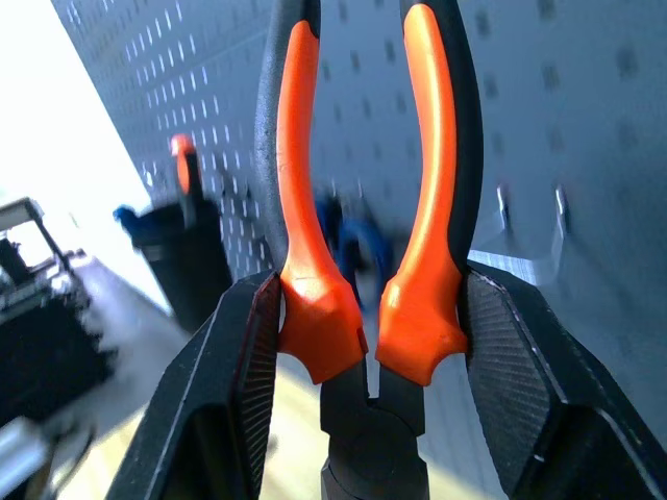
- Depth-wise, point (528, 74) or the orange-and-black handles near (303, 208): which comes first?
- It's the orange-and-black handles near (303, 208).
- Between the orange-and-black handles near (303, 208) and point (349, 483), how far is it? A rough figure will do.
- That's roughly 60 millimeters.
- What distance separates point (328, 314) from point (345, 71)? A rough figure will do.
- roughly 193 millimeters
